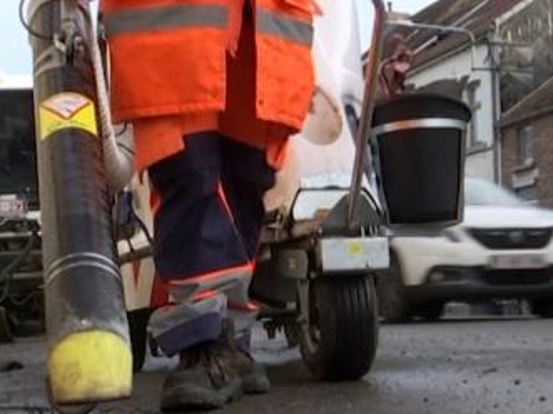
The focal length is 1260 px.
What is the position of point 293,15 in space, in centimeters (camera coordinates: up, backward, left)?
(53, -358, -4)

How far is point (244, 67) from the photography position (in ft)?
11.8

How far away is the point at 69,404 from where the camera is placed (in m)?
2.69

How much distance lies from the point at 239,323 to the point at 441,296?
840 cm

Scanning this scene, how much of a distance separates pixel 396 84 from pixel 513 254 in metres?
8.57

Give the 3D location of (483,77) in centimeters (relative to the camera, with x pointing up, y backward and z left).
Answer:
(318, -3207, -510)

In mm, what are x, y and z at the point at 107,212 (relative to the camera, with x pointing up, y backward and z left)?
(-14, -2996, 404)

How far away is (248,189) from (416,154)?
549 mm

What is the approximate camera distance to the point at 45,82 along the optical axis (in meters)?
3.08

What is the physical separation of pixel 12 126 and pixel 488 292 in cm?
479

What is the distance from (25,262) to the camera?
10121 millimetres

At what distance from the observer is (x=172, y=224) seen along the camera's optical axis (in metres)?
3.53

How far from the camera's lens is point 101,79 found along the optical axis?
10.2ft

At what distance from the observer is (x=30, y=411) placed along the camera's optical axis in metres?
4.02

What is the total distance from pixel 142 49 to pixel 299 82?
1.55ft

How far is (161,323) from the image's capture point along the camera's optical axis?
3.62 meters

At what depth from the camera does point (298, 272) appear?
4.39 m

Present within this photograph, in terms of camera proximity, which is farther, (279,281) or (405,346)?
(405,346)

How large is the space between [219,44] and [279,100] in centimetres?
26
